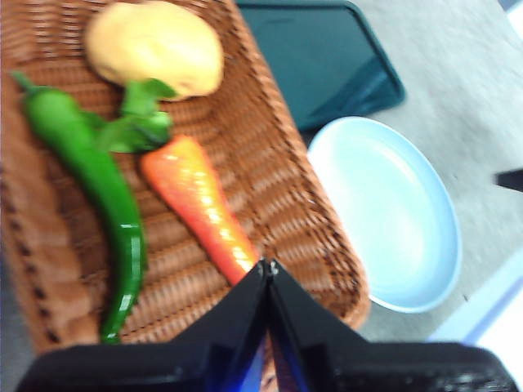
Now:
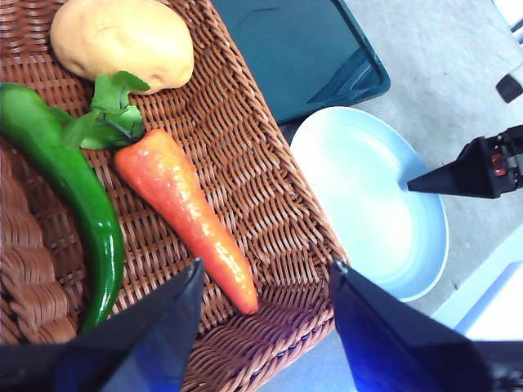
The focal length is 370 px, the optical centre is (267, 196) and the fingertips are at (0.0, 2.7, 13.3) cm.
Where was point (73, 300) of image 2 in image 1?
[95, 299]
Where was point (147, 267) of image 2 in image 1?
[166, 269]
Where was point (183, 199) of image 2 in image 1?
[205, 204]
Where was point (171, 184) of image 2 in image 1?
[194, 188]
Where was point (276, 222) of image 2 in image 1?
[293, 229]
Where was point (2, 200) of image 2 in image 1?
[35, 199]
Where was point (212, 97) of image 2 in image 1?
[237, 106]
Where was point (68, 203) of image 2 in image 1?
[94, 204]
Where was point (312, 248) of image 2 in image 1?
[328, 255]
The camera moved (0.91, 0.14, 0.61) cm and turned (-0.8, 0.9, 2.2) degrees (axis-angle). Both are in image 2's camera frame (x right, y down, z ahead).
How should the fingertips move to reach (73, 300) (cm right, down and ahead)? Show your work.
In image 1: (95, 299)
Lens distortion: small, but there's too little parallax to triangulate reliably
Estimated depth ≈ 21.9 cm
Right of the camera = (x − centre x) × depth / focal length = (73 − 267) × 21.9 / 370 = -11.5 cm
Down from the camera = (y − centre y) × depth / focal length = (300 − 196) × 21.9 / 370 = 6.2 cm
Offset = (right, down, depth) − fingertips = (-11.5, 6.2, 21.9) − (0.0, 2.7, 13.3) = (-11.5, 3.5, 8.6) cm
Would the fingertips close on that exact spot? no
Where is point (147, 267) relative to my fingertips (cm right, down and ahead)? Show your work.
In image 1: (166, 269)
Lens distortion: small
With the camera's turn undone = (166, 269) rotated by (0.8, -0.9, -2.2) degrees = (163, 268)
Shift in x = 163 − 147 = 16 px
Pixels from centre = 163 − 267 = -104 px
Depth = (focal length × move right − pixels from centre × move ahead) / shift = (370 × 0.91 − (-104) × 0.61) / 16 = (336.7 − (-63.44)) / 16 = 400.14 / 16 = 25.0 cm
Right of the camera = (x − centre x) × depth / focal length = (147 − 267) × 25.0 / 370 = -8.1 cm
Down from the camera = (y − centre y) × depth / focal length = (267 − 196) × 25.0 / 370 = 4.8 cm
Offset = (right, down, depth) − fingertips = (-8.1, 4.8, 25.0) − (0.0, 2.7, 13.3) = (-8.1, 2.1, 11.7) cm
Would the fingertips close on that exact spot? no
